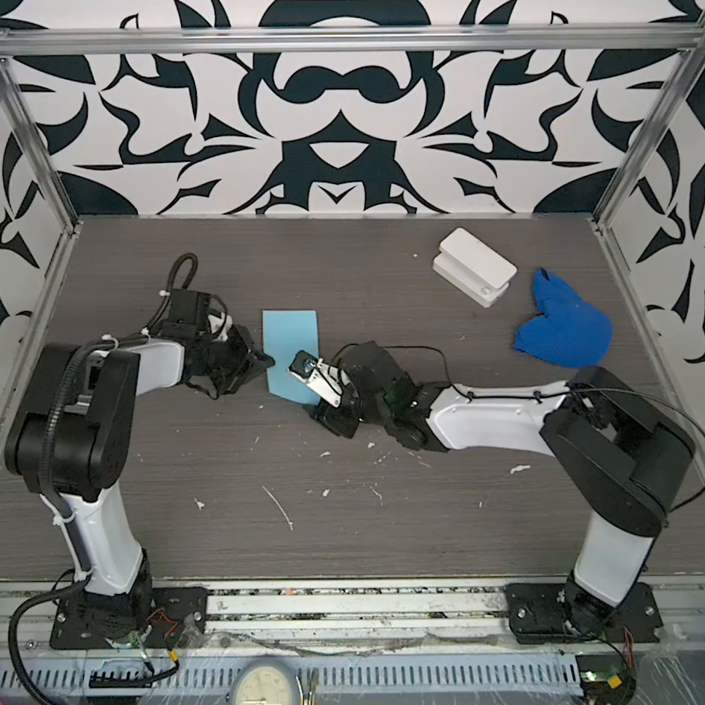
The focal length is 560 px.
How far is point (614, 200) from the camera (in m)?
1.230
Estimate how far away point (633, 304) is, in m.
1.157
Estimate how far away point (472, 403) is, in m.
0.624
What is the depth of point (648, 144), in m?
1.113
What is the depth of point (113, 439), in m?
0.528
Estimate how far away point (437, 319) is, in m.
1.081
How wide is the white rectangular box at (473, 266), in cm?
15.7
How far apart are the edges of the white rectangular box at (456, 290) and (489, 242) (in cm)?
11.2
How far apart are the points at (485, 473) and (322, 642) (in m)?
0.342
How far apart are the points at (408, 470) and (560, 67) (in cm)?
75.9
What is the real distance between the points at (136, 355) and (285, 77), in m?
0.662
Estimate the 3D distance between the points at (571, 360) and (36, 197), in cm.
110.5
